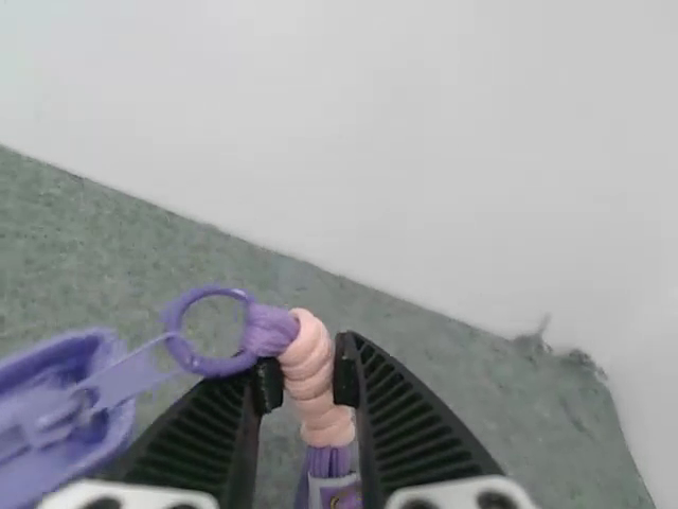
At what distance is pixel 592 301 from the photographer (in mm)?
546

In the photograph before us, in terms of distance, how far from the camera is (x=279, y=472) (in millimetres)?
322

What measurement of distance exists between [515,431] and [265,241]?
0.30 m

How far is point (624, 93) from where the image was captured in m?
0.40

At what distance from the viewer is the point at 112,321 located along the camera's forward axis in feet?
1.12

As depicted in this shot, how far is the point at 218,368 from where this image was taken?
0.10 m

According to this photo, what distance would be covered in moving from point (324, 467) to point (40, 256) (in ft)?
1.05

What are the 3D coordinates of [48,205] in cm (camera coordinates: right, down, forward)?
(-24.4, -4.1, 38.9)

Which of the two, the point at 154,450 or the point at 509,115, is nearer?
the point at 154,450

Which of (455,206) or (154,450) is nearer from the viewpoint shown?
(154,450)

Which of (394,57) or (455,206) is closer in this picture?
(394,57)

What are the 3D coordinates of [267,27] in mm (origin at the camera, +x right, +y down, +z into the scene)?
(-60, -169, 355)

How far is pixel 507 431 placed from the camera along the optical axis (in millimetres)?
454

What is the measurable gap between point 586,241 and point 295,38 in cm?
34.7

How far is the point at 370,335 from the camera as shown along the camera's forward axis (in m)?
0.46

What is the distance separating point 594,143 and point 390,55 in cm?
20.3

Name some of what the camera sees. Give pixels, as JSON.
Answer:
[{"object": "purple ring", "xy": [207, 330]}]

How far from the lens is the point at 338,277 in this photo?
0.50 metres
